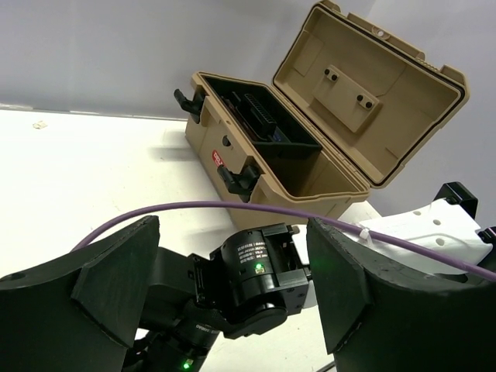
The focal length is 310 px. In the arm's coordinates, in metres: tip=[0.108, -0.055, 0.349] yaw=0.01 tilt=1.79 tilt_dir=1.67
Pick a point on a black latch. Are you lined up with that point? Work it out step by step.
Black latch: pixel (242, 184)
Spot straight below the gripper: below the image
Offset right in the image ~ 0.087 m
Offset up in the image ~ 0.332 m
Image right, in the arm's axes = (cos(yaw), sin(yaw)) = (cos(0.01), sin(0.01)) = (1.000, 0.010)
Image up, in the arm's axes = (-sin(yaw), cos(yaw)) = (-0.010, 1.000)
Move = offset right * image right + offset up * image up = 0.087 * (1.000, 0.010) + 0.332 * (-0.010, 1.000) = (0.084, 0.333) m
Goal = tip + move = (0.108, -0.055) + (0.084, 0.333) = (0.192, 0.278) m
Distance to move = sqrt(0.084**2 + 0.333**2) = 0.343 m
Lined up (within 0.02 m)? 0.343 >= 0.02, so no
